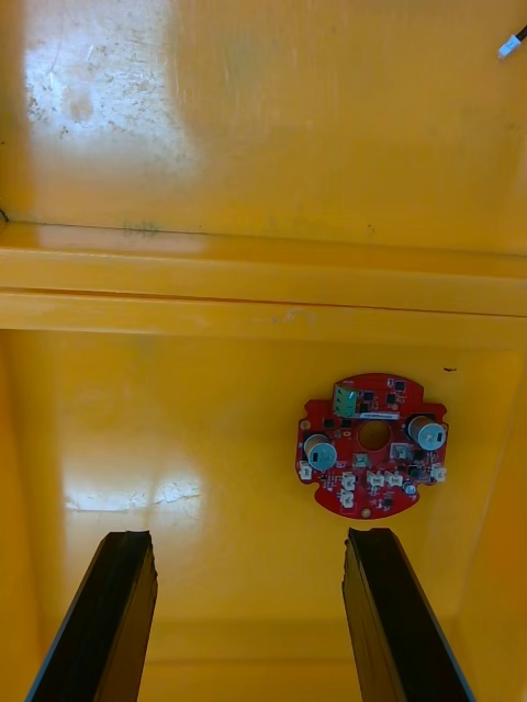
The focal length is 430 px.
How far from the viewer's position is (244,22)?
19.5 cm

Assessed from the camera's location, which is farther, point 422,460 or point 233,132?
point 422,460

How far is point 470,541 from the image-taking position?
293 millimetres

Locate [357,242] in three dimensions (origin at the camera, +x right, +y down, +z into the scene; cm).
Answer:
(5.5, -5.2, 22.8)

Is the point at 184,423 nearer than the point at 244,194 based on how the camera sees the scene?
No

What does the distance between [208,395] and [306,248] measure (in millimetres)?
100

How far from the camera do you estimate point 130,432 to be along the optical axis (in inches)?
10.04

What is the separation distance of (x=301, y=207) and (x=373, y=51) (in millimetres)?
78

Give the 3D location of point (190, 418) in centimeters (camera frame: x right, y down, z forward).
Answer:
(-3.7, 4.6, 25.4)

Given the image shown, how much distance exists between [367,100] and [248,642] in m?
0.356

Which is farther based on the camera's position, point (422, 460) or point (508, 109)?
point (422, 460)

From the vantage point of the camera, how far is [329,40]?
0.199m

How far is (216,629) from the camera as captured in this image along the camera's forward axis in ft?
1.001

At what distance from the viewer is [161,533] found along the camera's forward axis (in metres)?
0.278

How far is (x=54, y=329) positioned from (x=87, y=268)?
0.093ft

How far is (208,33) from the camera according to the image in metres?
0.196

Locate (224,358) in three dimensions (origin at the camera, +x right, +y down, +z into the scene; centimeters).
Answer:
(-1.6, 1.0, 24.3)

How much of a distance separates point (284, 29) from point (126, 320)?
0.502 ft

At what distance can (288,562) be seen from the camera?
28.9cm

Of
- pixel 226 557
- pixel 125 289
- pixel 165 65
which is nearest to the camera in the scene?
pixel 125 289

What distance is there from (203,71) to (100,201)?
0.260ft

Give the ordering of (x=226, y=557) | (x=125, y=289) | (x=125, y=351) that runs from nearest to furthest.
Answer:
1. (x=125, y=289)
2. (x=125, y=351)
3. (x=226, y=557)

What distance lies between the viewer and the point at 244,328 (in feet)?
0.565
